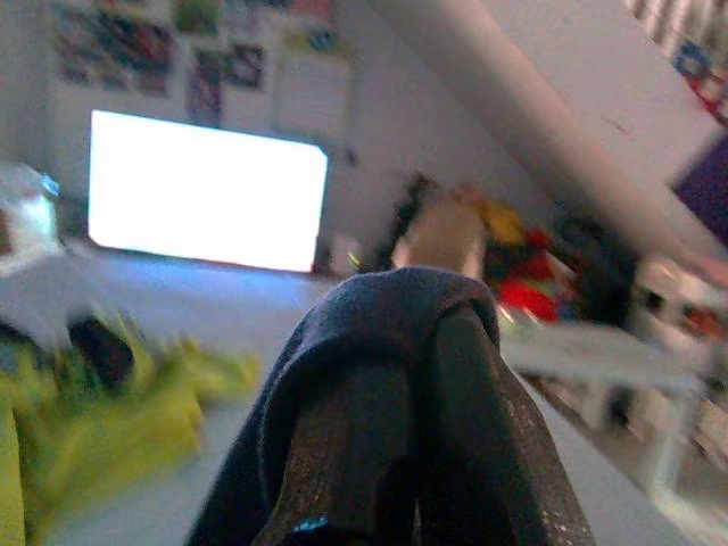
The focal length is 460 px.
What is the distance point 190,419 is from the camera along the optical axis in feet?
1.05

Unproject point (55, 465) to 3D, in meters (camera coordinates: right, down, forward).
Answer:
(-0.176, 0.113, 0.263)

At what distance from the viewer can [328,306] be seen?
0.266 ft

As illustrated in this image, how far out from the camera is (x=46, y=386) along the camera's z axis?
33.8 cm

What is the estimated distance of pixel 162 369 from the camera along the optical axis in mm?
348

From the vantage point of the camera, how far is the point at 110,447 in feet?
0.92

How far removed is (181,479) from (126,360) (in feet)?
0.36

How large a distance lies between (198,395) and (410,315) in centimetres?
31.4

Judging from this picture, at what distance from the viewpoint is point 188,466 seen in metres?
0.29

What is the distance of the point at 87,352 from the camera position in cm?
34.4

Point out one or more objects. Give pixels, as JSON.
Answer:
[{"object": "garment", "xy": [342, 330]}]

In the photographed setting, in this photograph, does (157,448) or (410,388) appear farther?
(157,448)

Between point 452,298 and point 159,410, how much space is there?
0.959ft

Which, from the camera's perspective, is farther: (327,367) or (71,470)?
(71,470)

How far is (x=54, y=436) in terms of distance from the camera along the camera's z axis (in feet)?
0.93

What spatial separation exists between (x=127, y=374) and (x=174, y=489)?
0.10 meters

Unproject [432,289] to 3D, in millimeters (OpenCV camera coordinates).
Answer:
(12, 4, 80)

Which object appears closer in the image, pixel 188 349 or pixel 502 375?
pixel 502 375
